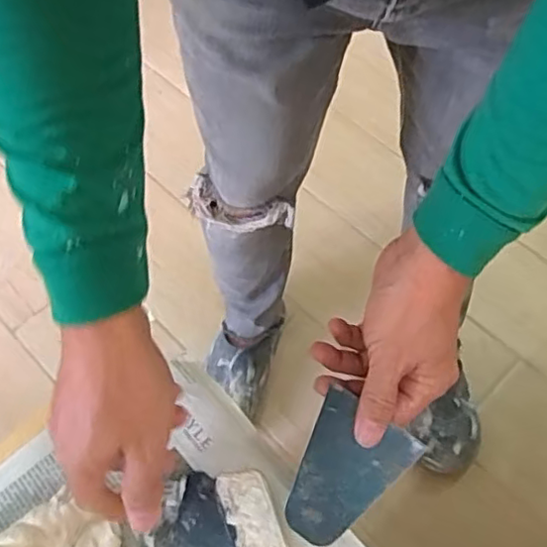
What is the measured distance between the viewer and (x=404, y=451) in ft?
1.425

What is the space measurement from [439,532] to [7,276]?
0.886 meters

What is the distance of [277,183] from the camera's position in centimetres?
66.5

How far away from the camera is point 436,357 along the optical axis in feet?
1.359

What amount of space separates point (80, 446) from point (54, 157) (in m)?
0.161

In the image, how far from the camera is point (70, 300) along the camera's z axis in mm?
333

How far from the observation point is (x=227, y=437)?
0.486 meters

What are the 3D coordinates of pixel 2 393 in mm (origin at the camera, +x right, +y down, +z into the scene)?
(-472, 210, 1086)

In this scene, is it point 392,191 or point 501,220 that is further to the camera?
point 392,191

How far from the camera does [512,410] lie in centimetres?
108.2

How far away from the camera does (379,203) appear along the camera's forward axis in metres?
1.207

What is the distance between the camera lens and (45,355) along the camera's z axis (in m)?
1.118

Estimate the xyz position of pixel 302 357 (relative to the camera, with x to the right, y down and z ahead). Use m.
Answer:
(0.051, 0.148, 1.106)

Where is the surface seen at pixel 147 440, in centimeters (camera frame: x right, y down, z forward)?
(-7.3, 9.6, 36.0)

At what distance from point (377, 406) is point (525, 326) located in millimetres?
848

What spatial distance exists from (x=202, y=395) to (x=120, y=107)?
0.802 feet

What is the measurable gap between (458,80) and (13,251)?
2.952 ft

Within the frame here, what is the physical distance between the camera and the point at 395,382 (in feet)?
1.388

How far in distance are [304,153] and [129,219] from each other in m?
0.353
